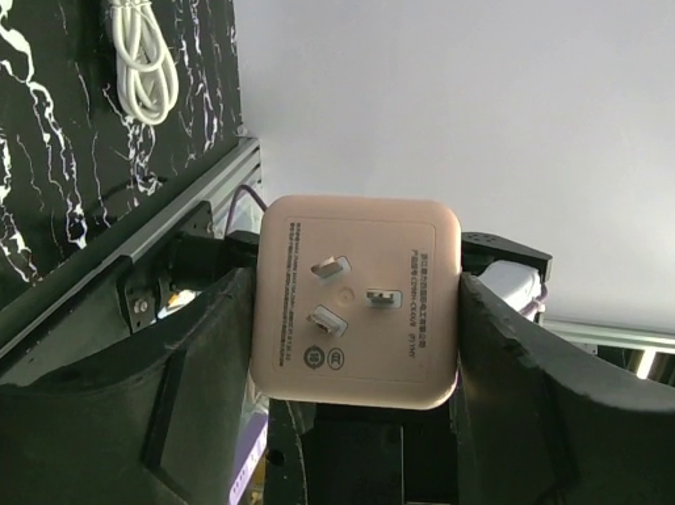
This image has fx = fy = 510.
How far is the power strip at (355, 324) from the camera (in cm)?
13.7
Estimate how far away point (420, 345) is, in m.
0.13
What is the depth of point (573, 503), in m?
0.06
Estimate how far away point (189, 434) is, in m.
0.08
